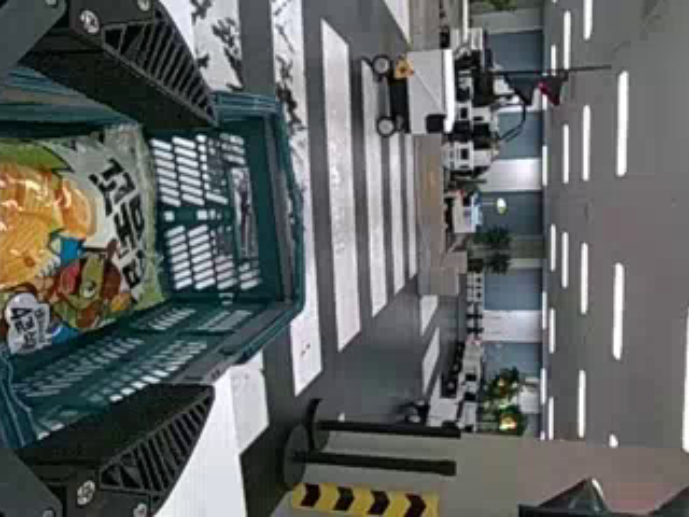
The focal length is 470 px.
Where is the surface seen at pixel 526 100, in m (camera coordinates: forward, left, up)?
(5.933, -2.401, 2.092)

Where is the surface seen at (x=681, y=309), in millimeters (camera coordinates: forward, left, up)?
(3774, -2923, -441)

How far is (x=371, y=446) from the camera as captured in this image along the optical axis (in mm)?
2994

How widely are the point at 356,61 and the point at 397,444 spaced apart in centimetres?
289.4

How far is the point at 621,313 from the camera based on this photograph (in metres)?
5.637

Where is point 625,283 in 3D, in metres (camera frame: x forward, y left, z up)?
(5.458, -3.476, -0.308)

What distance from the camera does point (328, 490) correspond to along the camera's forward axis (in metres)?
2.523

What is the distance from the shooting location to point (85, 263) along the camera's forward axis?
14.02 inches

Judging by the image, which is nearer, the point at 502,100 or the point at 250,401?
the point at 250,401

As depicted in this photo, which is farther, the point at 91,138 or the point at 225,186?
the point at 225,186

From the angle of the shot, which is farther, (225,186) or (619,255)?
(619,255)

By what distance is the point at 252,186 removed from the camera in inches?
17.70

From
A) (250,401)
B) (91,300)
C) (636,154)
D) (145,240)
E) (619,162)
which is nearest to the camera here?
(91,300)

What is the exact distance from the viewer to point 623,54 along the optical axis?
5.477 meters

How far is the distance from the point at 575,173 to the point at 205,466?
9411 mm

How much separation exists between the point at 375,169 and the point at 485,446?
2554 mm

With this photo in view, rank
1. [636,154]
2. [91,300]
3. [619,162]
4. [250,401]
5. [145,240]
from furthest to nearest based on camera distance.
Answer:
1. [619,162]
2. [636,154]
3. [250,401]
4. [145,240]
5. [91,300]

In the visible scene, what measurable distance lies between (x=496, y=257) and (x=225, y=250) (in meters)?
14.036

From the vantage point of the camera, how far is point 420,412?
231.61 inches

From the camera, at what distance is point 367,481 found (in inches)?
101.14

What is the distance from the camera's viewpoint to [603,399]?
6.439 metres

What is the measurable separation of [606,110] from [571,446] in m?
5.416

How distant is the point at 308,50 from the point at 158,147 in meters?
2.610
